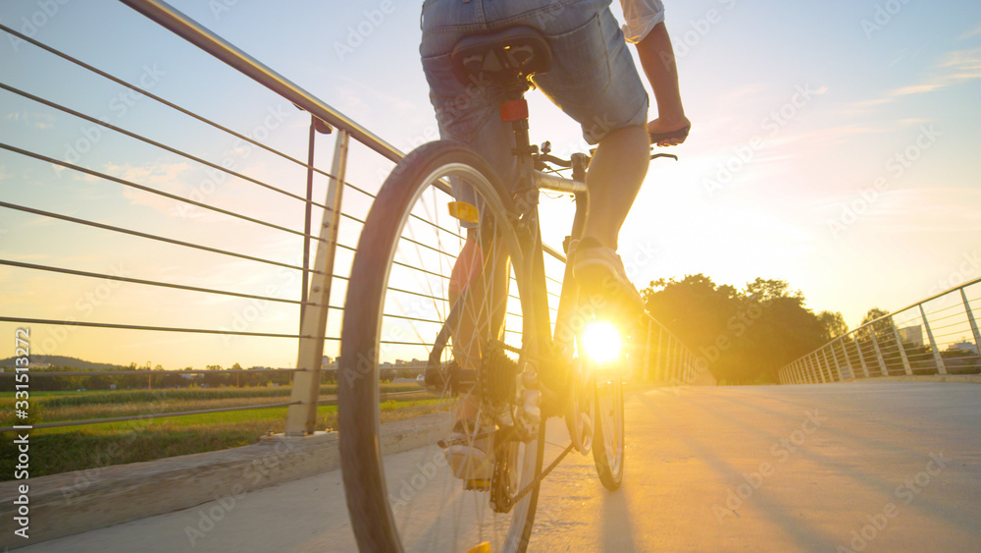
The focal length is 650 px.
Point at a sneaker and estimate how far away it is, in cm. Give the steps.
Location: (604, 275)
Edges: (576, 244), (640, 313)
Size in the image = √((640 - 576)² + (313 - 244)²) = 94 px
Real size ≈ 19.8 cm
Depth = focal length · real size / size in the image = 650 · 19.8 / 94 = 136.9 cm
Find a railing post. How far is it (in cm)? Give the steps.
Location: (318, 306)
Edges: (297, 433), (341, 130)
Size in the image = √((341 - 297)² + (433 - 130)²) = 306 px
Real size ≈ 100.6 cm
Depth = focal length · real size / size in the image = 650 · 100.6 / 306 = 213.7 cm
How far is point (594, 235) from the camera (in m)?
1.414
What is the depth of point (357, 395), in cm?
82.6
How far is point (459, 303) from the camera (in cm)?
125.7
